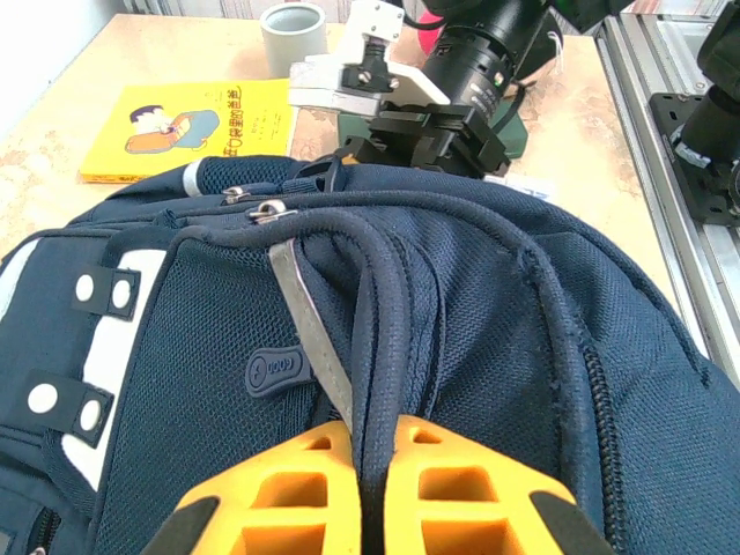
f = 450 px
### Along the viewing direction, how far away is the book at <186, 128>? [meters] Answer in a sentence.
In this image, the depth of the book at <186, 128> is roughly 0.493 m.

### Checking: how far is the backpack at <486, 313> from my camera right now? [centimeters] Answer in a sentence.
Relative to the camera, the backpack at <486, 313> sits at a depth of 10.1 cm.

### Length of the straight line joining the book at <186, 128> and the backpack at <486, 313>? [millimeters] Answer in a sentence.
The estimated distance from the backpack at <486, 313> to the book at <186, 128> is 482 mm.

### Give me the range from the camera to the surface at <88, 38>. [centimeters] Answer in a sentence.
The depth of the surface at <88, 38> is 70.6 cm.

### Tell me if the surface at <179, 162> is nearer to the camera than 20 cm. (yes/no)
No.

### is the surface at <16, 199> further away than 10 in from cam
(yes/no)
Yes.

